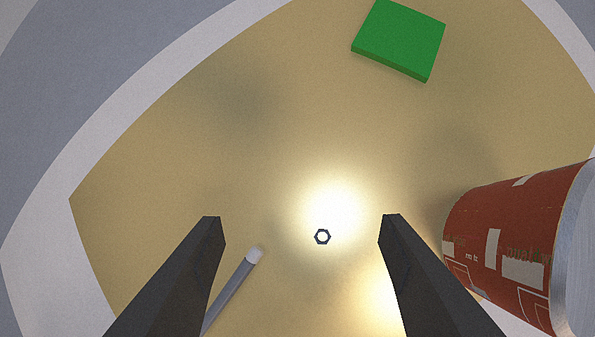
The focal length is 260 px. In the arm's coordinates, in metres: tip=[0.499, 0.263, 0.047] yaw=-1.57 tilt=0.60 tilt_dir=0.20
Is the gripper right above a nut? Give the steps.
Nut: at (320, 241)
Spot straight below the gripper: (311, 225)
Gap right in the image ~ 0.007 m
Gap up in the image ~ -0.010 m
Image right, in the arm's axes = (cos(yaw), sin(yaw)) = (cos(-1.57), sin(-1.57)) = (0.001, -1.000)
Image up, in the arm's axes = (-sin(yaw), cos(yaw)) = (1.000, 0.001)
Move = gap right * image right + gap up * image up = 0.007 * (0.001, -1.000) + (-0.010) * (1.000, 0.001) = (-0.010, -0.007) m
Goal = tip + move = (0.499, 0.263) + (-0.010, -0.007) = (0.489, 0.256) m
Length of the move = sqrt((-0.010)**2 + (-0.007)**2) = 0.012 m
Lined up (within 0.02 m)? 0.012 < 0.02, so yes
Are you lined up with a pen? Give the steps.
Pen: at (231, 287)
Spot straight below the gripper: (311, 225)
Gap right in the image ~ -0.053 m
Gap up in the image ~ -0.043 m
Image right, in the arm's axes = (cos(yaw), sin(yaw)) = (cos(-1.57), sin(-1.57)) = (0.001, -1.000)
Image up, in the arm's axes = (-sin(yaw), cos(yaw)) = (1.000, 0.001)
Move = gap right * image right + gap up * image up = -0.053 * (0.001, -1.000) + (-0.043) * (1.000, 0.001) = (-0.043, 0.053) m
Goal = tip + move = (0.499, 0.263) + (-0.043, 0.053) = (0.456, 0.316) m
Length of the move = sqrt((-0.043)**2 + 0.053**2) = 0.068 m
Lined up (within 0.02 m)? 0.068 >= 0.02, so no
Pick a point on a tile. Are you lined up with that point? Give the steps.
Tile: at (400, 38)
Spot straight below the gripper: (311, 225)
Gap right in the image ~ 0.073 m
Gap up in the image ~ 0.134 m
Image right, in the arm's axes = (cos(yaw), sin(yaw)) = (cos(-1.57), sin(-1.57)) = (0.001, -1.000)
Image up, in the arm's axes = (-sin(yaw), cos(yaw)) = (1.000, 0.001)
Move = gap right * image right + gap up * image up = 0.073 * (0.001, -1.000) + 0.134 * (1.000, 0.001) = (0.134, -0.073) m
Goal = tip + move = (0.499, 0.263) + (0.134, -0.073) = (0.633, 0.190) m
Length of the move = sqrt(0.134**2 + (-0.073)**2) = 0.153 m
Lined up (within 0.02 m)? 0.153 >= 0.02, so no
